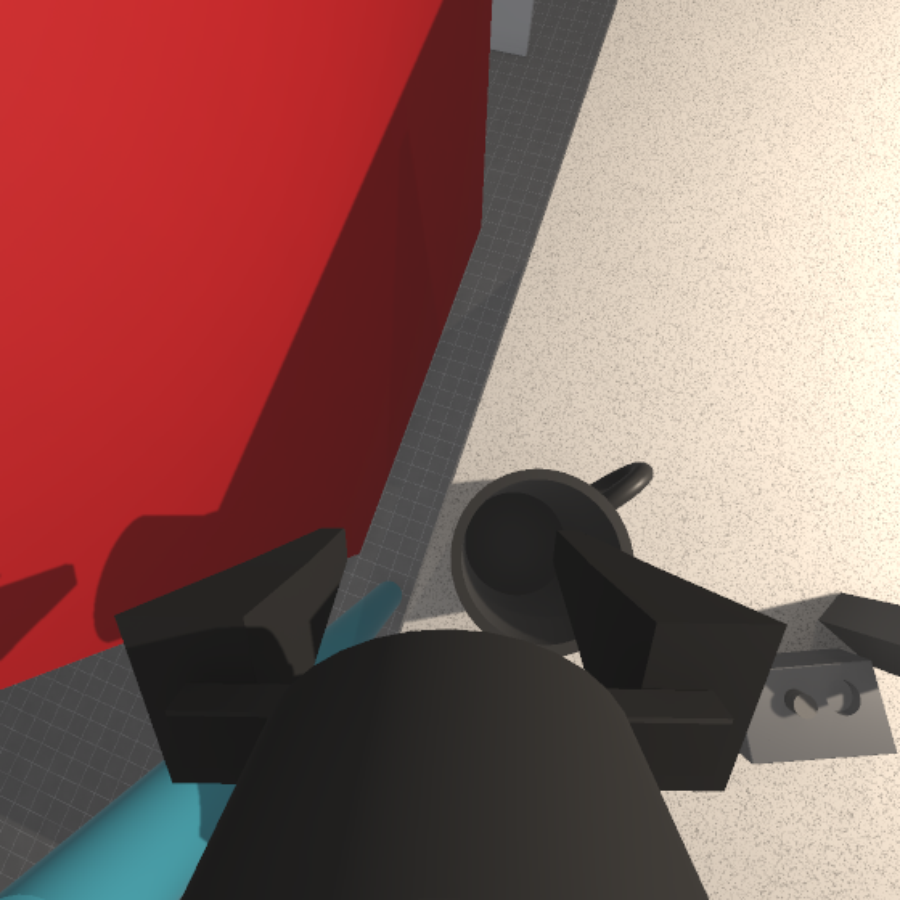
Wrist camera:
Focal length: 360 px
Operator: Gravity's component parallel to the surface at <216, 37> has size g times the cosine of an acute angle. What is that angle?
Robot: 0°
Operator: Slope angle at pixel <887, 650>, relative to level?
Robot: 89°
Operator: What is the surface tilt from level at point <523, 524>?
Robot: 0°
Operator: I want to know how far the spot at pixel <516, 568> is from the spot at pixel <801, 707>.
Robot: 167 millimeters
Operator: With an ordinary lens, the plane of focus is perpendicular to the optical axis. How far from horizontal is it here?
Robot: 10°
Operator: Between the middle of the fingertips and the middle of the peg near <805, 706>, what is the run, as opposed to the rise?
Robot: 212 millimeters
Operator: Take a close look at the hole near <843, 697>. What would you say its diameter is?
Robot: 19 millimeters
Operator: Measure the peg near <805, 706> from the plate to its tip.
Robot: 6 millimeters
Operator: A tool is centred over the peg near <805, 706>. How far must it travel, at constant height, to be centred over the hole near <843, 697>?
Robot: 26 millimeters
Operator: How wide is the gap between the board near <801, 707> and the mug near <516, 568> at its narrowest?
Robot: 101 millimeters
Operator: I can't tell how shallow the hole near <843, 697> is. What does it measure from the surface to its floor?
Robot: 4 millimeters
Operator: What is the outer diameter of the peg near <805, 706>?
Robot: 12 millimeters
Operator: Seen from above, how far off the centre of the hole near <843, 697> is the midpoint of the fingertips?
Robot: 235 millimeters
